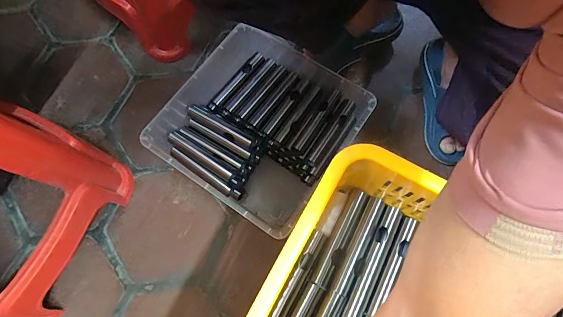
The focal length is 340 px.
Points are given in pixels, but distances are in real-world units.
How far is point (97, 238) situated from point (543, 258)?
69.3 cm

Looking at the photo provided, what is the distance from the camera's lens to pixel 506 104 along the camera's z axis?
0.201 m

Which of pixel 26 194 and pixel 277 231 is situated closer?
pixel 277 231

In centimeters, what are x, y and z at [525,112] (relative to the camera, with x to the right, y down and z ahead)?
(13.0, -2.5, 18.1)

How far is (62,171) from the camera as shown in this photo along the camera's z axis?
0.529 m

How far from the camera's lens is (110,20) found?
0.804 meters

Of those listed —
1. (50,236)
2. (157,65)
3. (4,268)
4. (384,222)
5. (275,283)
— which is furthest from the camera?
(157,65)

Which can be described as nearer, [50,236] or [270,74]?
[50,236]

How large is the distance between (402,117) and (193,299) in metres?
0.554

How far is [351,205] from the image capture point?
0.478 metres

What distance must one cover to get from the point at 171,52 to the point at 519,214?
2.590 feet

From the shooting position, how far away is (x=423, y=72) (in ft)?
2.393

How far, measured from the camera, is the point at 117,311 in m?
0.616

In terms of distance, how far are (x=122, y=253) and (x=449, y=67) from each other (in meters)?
0.706

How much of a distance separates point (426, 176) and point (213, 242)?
42.6 centimetres

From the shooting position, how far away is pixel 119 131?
71.7 cm

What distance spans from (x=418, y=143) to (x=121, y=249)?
0.633 m

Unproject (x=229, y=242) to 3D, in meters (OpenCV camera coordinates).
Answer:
(-0.100, 0.161, 0.652)

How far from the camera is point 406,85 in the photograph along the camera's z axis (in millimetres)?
748

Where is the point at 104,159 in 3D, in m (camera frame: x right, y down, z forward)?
(-0.340, 0.002, 0.652)

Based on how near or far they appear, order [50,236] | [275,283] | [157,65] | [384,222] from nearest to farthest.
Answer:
[275,283], [384,222], [50,236], [157,65]

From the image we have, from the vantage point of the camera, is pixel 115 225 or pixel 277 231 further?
pixel 115 225

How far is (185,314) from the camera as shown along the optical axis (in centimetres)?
61.0
